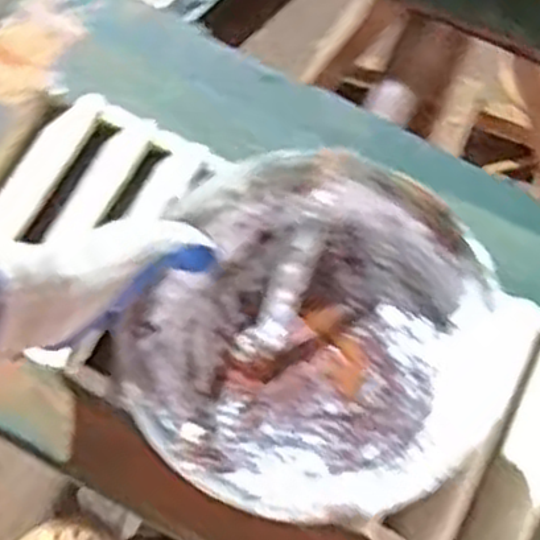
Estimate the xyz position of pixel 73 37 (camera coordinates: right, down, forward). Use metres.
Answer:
(-0.145, -0.171, 0.696)

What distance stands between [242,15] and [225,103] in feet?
2.704

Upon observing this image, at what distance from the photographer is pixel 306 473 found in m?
0.570

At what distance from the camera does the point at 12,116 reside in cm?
68.4

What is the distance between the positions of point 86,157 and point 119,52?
88 mm

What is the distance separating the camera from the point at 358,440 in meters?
0.569

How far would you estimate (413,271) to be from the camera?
1.959ft

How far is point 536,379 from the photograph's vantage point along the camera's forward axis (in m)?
0.610

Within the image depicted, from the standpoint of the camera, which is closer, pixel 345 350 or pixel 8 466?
pixel 345 350

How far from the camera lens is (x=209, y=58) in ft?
2.351

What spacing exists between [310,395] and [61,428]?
0.514 ft

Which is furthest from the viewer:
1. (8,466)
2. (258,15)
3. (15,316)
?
(258,15)

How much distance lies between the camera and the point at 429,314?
1.912 ft

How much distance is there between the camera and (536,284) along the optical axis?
2.029ft

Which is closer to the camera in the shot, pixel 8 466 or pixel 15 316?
pixel 15 316

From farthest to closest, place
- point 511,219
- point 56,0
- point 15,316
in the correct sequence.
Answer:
1. point 56,0
2. point 511,219
3. point 15,316

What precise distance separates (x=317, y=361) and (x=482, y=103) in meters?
0.855

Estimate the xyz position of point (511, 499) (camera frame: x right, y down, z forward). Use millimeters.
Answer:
(145, 137, 570)

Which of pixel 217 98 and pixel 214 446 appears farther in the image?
pixel 217 98

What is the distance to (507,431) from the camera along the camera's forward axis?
0.606 m

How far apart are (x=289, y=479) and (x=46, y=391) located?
0.164m

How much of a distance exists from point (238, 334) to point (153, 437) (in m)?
0.102

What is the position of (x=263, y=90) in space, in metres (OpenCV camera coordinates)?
(-0.005, -0.139, 0.724)
